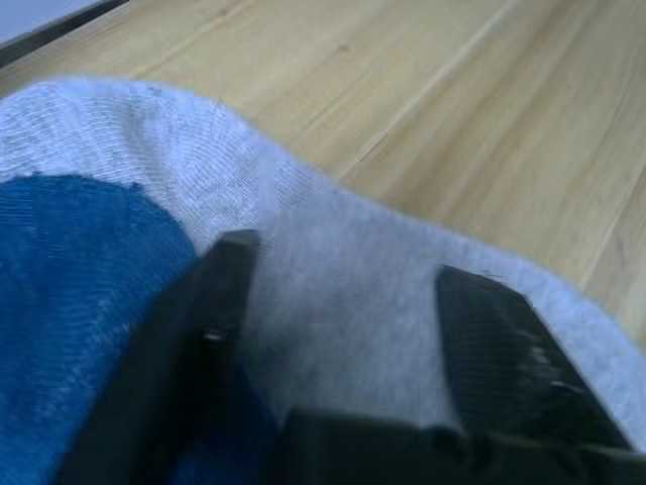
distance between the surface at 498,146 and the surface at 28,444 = 156 mm.
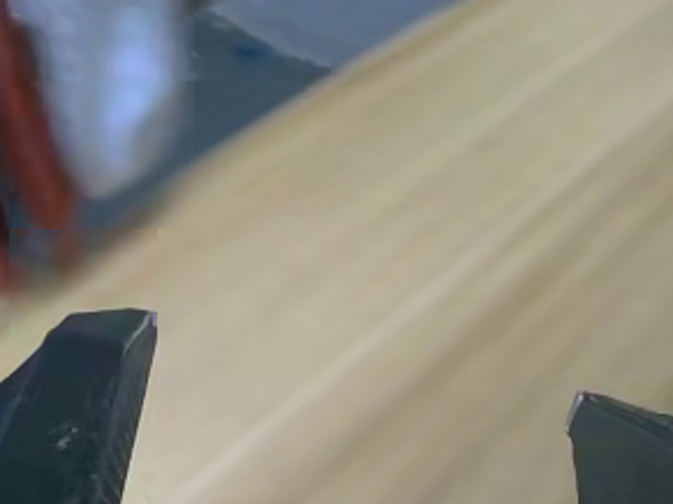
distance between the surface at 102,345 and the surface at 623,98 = 357 mm.
